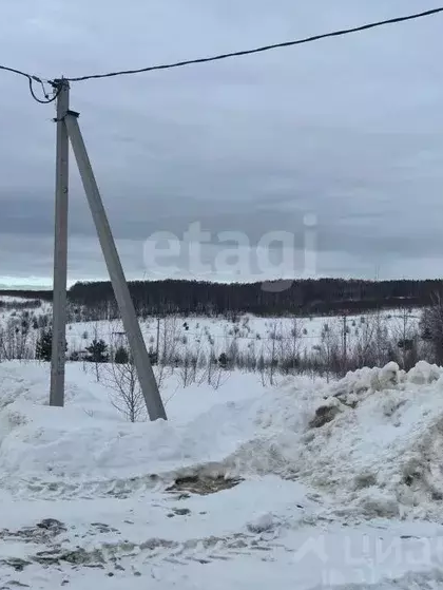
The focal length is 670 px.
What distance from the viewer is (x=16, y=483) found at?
6241 mm

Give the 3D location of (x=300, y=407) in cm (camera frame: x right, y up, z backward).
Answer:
(95, -136, -813)

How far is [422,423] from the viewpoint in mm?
6742

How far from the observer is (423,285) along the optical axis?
198 feet

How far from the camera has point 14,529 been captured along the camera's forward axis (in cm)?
517

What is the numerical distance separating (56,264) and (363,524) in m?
5.28

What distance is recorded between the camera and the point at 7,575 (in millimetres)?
4314

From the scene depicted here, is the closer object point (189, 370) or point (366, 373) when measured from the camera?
point (366, 373)

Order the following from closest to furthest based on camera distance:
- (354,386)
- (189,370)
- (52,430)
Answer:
(52,430) < (354,386) < (189,370)

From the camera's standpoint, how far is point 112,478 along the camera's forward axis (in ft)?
21.1

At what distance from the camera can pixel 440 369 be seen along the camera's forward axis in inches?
330

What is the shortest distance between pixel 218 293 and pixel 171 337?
3673 cm

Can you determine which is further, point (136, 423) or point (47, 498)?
point (136, 423)

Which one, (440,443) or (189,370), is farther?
(189,370)

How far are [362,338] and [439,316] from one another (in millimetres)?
10843

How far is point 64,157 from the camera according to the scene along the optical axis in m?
8.93

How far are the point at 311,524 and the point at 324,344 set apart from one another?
35.9 metres

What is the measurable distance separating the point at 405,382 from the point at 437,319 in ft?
82.9

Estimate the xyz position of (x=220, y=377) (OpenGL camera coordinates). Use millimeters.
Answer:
(-16, -2863, -23478)

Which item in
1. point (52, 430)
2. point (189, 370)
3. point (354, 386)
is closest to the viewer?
point (52, 430)

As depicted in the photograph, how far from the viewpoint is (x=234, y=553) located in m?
4.83

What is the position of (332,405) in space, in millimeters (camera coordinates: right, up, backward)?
(1308, -1297, -7899)

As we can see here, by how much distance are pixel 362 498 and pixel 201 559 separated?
1.84 meters
